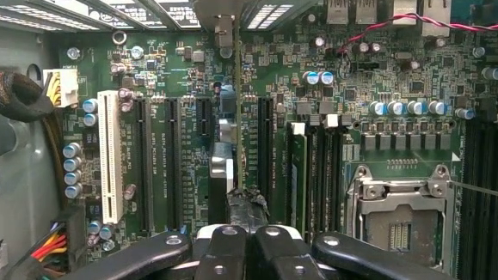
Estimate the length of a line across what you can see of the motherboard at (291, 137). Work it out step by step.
Physical span ≈ 27.3 cm
Edge pixels: (64, 129), (464, 144)
Span in the image = √((464 - 64)² + (144 - 129)²) = 400 px
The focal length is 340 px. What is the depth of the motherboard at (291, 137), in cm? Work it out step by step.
Distance = focal length · physical span / span in the image = 340 · 27.3 / 400 = 23.2 cm
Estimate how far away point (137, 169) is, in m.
0.23
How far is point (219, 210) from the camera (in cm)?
16.3
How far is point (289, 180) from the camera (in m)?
0.23
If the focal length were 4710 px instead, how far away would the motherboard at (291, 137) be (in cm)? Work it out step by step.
Distance = focal length · physical span / span in the image = 4710 · 27.3 / 400 = 321.5 cm
